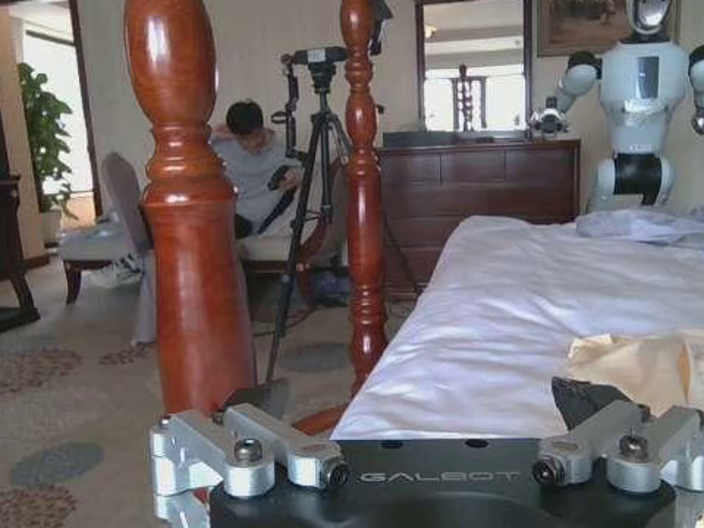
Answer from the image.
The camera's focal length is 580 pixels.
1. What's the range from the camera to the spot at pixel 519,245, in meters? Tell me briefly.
Around 1.3 meters.
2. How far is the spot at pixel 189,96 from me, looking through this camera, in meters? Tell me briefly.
Maybe 0.5 meters.
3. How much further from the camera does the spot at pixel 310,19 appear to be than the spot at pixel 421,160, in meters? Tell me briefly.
The spot at pixel 310,19 is farther by 0.5 meters.
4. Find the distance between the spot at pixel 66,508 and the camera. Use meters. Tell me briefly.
That's 1.5 meters.
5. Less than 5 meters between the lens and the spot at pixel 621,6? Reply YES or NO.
YES
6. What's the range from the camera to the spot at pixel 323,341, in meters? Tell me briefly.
2.7 meters.
